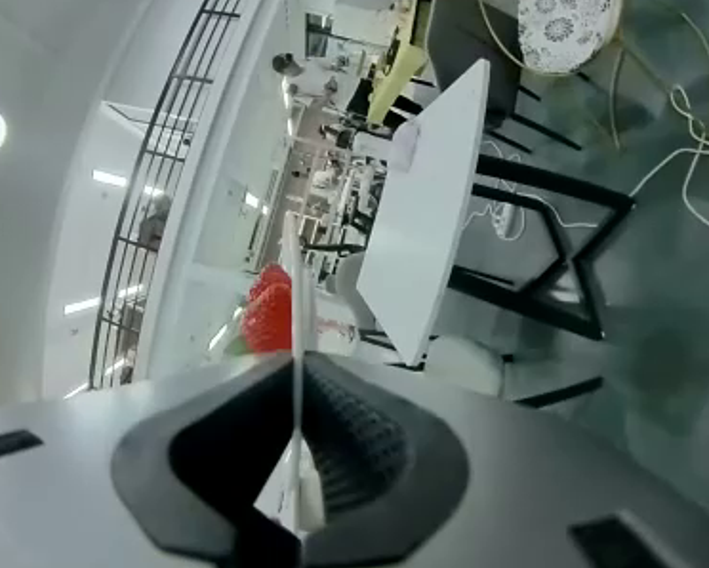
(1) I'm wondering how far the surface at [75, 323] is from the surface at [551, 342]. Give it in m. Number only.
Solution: 8.36
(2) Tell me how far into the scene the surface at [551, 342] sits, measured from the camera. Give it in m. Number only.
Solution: 1.19
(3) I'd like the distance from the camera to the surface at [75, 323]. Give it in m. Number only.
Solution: 5.07
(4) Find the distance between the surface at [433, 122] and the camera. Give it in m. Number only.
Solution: 0.82
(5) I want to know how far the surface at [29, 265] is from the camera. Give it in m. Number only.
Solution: 3.02
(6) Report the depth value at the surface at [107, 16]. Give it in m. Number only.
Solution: 2.44
